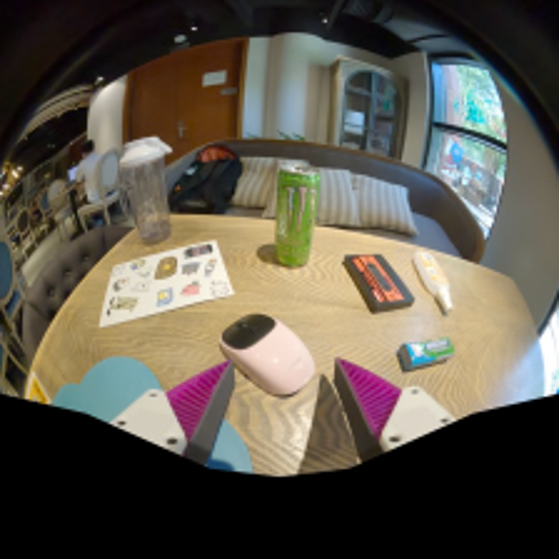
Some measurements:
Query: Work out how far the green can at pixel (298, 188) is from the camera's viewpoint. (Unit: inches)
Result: 10.3 inches
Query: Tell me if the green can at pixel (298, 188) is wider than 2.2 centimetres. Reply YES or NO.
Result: YES
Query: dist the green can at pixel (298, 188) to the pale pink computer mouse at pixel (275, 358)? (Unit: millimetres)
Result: 202 millimetres
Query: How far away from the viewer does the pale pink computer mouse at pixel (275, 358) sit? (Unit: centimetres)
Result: 19.2 centimetres
